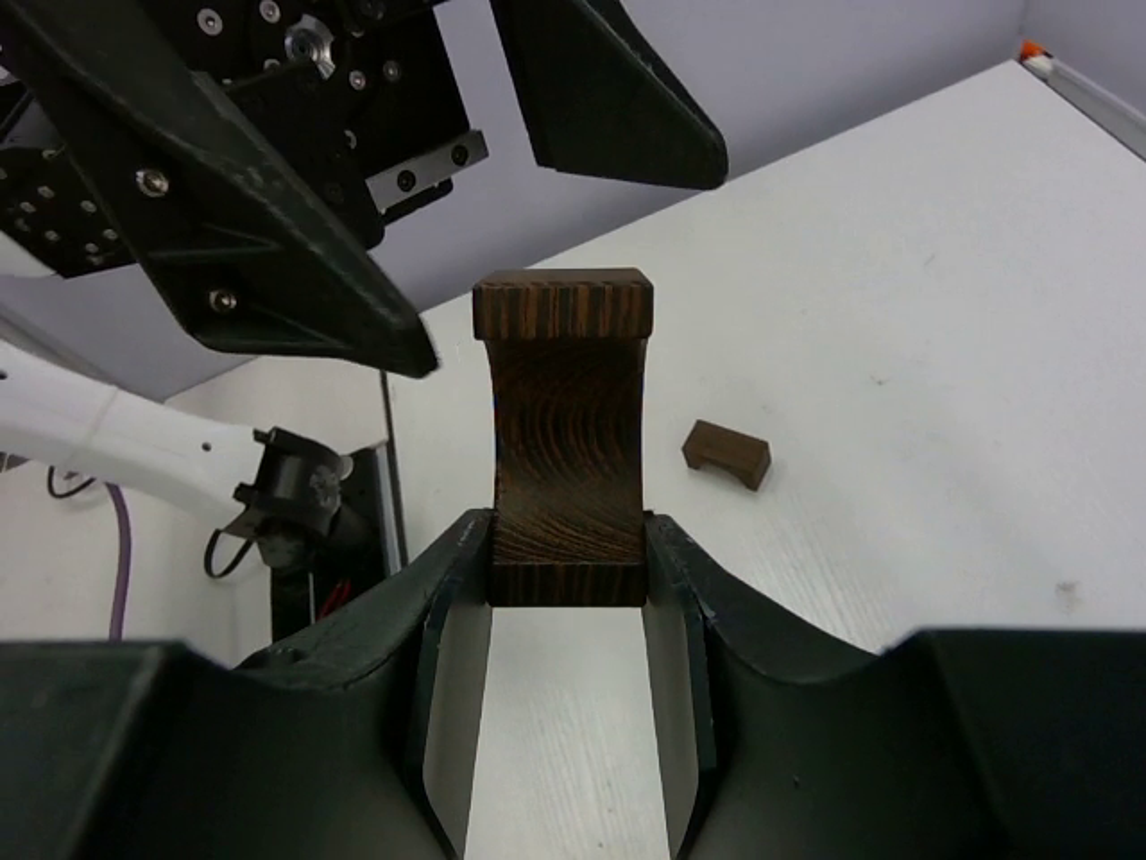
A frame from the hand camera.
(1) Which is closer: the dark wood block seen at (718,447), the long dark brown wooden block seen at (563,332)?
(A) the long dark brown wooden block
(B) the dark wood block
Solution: A
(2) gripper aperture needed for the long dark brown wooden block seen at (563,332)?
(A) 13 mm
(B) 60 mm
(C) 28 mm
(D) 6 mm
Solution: C
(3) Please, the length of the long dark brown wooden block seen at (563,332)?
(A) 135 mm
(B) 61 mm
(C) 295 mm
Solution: B
